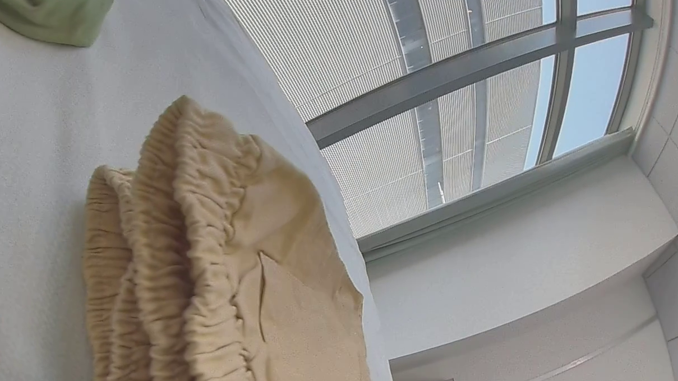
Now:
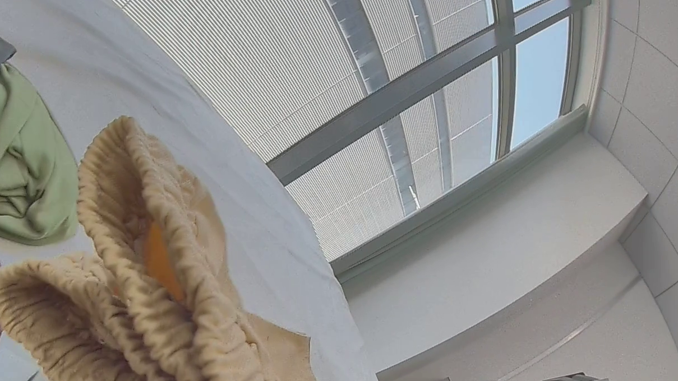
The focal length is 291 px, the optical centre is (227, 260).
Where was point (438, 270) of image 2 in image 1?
[458, 268]
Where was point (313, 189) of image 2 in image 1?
[344, 160]
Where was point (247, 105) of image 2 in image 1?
[289, 58]
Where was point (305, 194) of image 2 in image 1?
[335, 165]
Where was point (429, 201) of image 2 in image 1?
[457, 197]
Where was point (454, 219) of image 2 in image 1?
[481, 218]
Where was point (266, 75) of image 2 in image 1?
[313, 30]
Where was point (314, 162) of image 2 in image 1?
[351, 131]
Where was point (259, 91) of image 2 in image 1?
[303, 45]
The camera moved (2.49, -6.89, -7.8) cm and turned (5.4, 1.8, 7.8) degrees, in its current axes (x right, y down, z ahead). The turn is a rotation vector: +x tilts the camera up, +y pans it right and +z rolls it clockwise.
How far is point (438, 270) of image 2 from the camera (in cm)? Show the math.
Same point in image 1: (458, 268)
Lens distortion: too large to triangulate
Estimated depth ~ 177.3 cm
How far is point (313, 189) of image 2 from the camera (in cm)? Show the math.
Same point in image 1: (344, 160)
Lens distortion: too large to triangulate
Estimated depth ~ 163.0 cm
